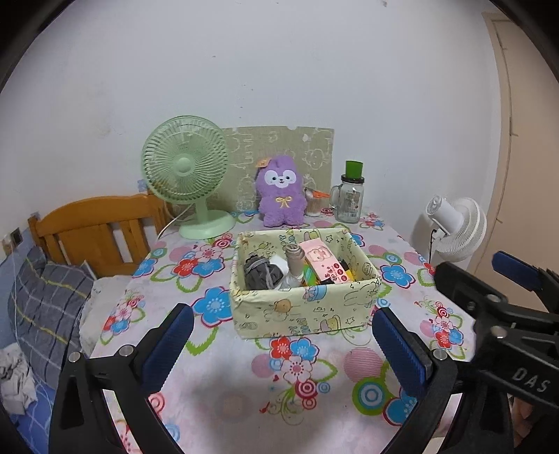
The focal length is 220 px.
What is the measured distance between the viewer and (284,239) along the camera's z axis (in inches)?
14.93

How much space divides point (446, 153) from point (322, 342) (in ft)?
3.176

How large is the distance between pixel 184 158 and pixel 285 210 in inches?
12.03

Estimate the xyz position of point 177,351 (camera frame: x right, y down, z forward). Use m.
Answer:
(-0.050, 0.051, 0.085)

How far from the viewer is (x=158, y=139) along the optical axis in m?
0.381

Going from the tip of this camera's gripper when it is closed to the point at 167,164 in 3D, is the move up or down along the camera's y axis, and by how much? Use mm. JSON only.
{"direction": "up", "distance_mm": 214}

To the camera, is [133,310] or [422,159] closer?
[133,310]

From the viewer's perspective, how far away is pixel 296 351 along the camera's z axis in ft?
0.908

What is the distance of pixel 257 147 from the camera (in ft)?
2.088

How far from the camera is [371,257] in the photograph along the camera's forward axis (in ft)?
1.570

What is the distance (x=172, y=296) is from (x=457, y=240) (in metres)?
0.944

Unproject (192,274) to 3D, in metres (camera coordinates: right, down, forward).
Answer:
(-0.189, 0.064, 0.426)

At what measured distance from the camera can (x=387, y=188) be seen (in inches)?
29.71

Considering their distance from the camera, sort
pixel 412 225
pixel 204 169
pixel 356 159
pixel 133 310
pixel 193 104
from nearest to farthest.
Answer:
1. pixel 133 310
2. pixel 204 169
3. pixel 193 104
4. pixel 356 159
5. pixel 412 225

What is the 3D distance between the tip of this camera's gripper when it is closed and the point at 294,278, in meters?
0.160

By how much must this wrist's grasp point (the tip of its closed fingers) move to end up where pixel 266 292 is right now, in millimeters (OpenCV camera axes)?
(-17, 21, 112)

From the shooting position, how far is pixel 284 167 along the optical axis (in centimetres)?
62.7

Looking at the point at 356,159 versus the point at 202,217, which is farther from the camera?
the point at 356,159

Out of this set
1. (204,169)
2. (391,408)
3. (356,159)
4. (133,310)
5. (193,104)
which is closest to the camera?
(391,408)

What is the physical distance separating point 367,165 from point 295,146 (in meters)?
0.275

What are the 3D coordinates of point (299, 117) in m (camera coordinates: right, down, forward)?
(0.058, -0.404, 0.601)

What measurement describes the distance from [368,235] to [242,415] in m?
0.530

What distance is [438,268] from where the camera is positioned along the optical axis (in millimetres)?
103

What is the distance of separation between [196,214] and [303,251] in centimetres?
48.5

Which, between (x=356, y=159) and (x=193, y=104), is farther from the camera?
(x=356, y=159)

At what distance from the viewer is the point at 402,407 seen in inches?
7.11

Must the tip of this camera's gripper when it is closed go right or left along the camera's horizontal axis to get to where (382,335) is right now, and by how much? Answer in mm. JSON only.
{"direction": "right", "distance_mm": 52}
